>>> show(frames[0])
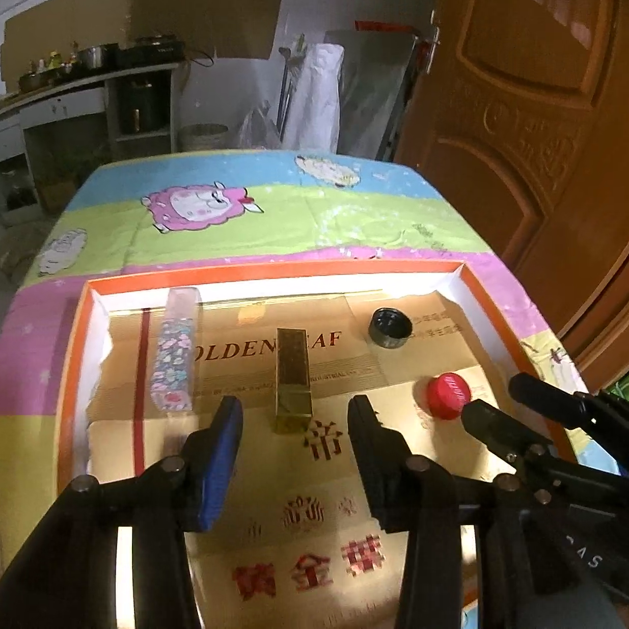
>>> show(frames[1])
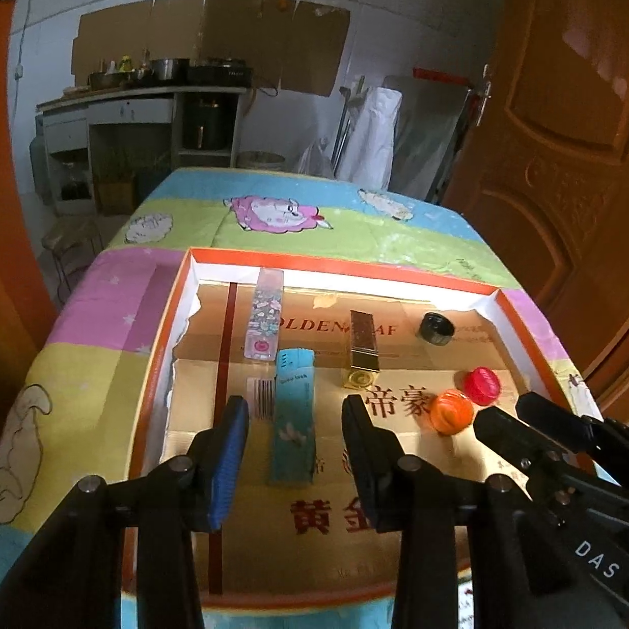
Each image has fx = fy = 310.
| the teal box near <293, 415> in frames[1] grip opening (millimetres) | 22 |
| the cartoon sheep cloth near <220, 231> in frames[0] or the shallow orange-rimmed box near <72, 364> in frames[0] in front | shallow orange-rimmed box |
